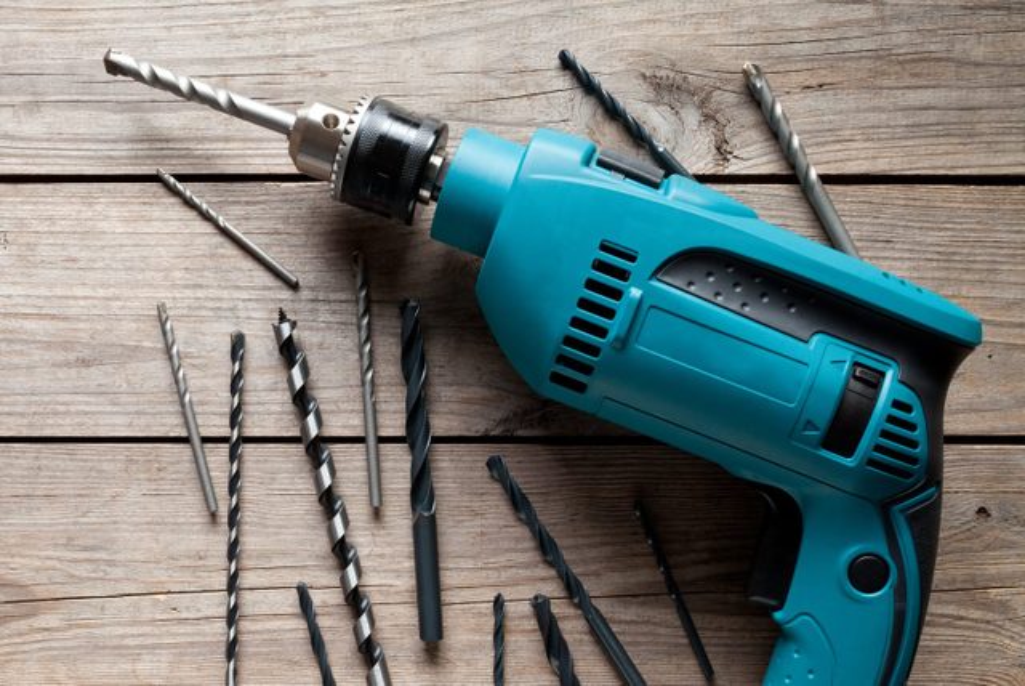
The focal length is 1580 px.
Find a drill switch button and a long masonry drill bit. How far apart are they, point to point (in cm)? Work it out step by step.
Drill switch button: pixel (630, 169), depth ≈ 61.6 cm
Long masonry drill bit: pixel (420, 476), depth ≈ 66.7 cm
Offset across the image ≈ 15.1 cm
Depth offset = 66.7 - 61.6 = 5.1 cm
Total distance = √(offset across the image² + depth offset²) = √(15.1² + 5.1²) = 15.9 cm
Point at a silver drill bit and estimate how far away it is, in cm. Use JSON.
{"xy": [365, 372], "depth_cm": 66.9}
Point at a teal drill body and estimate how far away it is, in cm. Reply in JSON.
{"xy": [734, 371], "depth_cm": 59.9}
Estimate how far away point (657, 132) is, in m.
0.679
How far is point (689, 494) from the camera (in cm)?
67.9
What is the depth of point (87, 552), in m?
0.673
